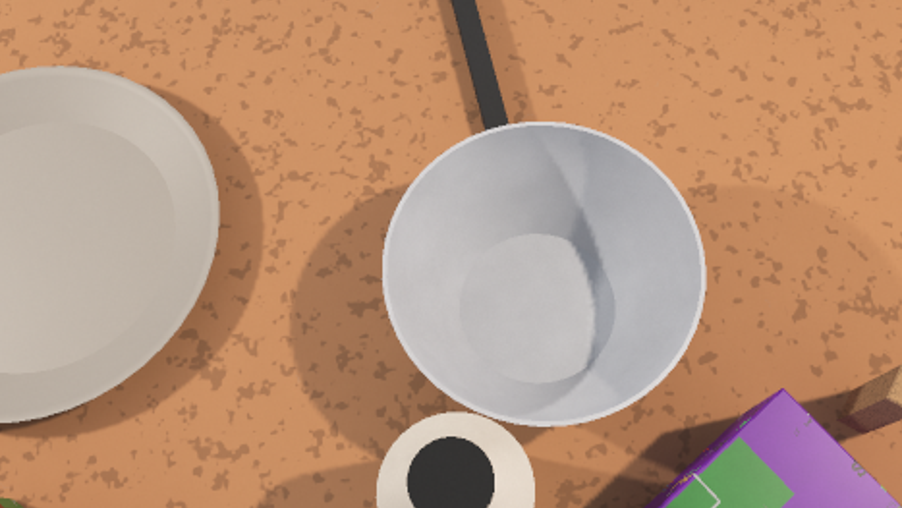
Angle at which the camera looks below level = 69 degrees
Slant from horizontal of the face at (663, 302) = 64 degrees
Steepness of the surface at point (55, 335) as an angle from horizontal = 0 degrees
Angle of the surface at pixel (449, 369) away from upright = 25 degrees
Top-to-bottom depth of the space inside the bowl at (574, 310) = 6.2 cm
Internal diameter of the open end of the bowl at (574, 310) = 13.9 cm
